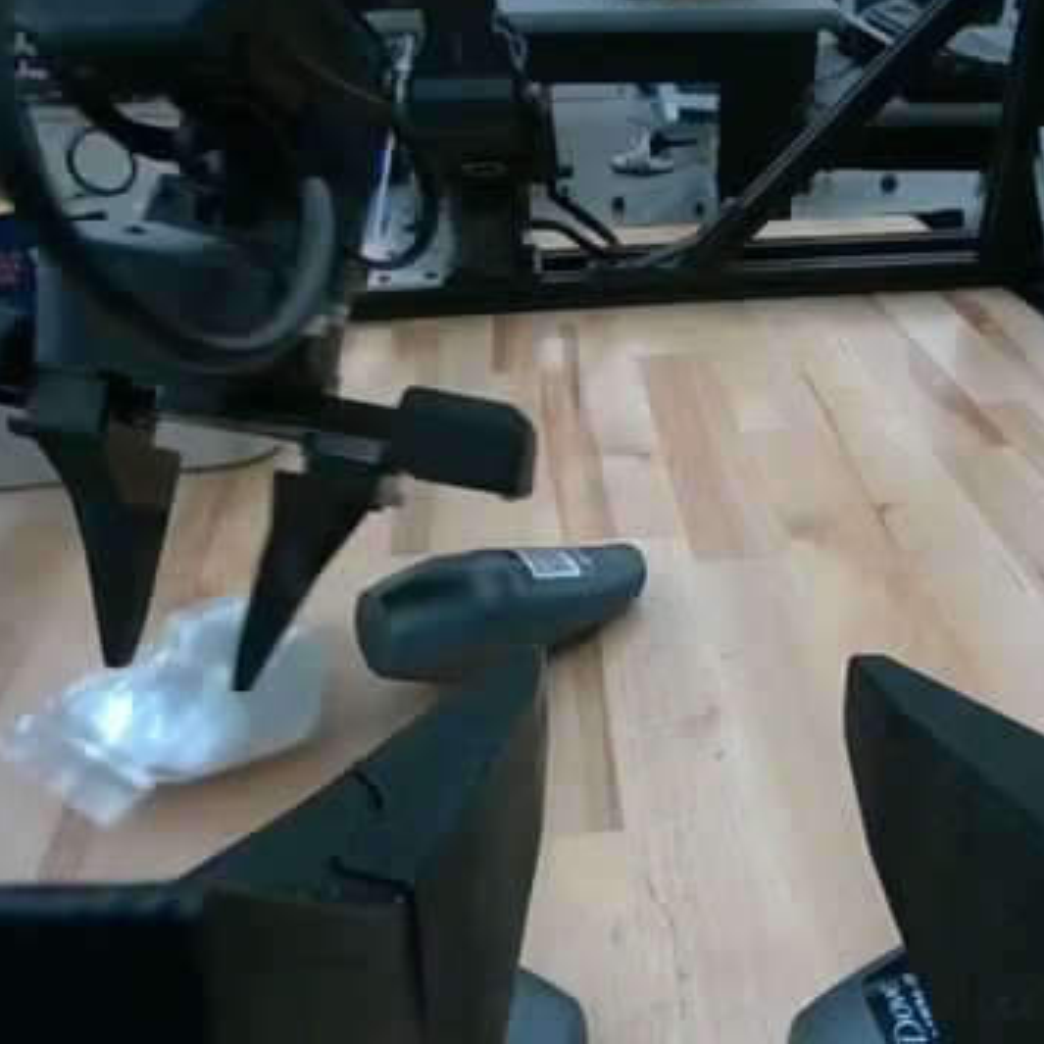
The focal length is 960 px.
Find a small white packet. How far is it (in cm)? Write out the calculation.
Pixel: (148, 724)
Endpoints: (25, 769), (322, 642)
Span in the image = √((322 − 25)² + (769 − 642)²) = 323 px
Actual span ≈ 10.2 cm
Depth = focal length × actual span ÷ span in the image = 960 × 10.2 ÷ 323 = 30.3 cm
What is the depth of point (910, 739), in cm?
8.7
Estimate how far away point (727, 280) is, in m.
0.65
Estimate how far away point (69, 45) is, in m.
0.21
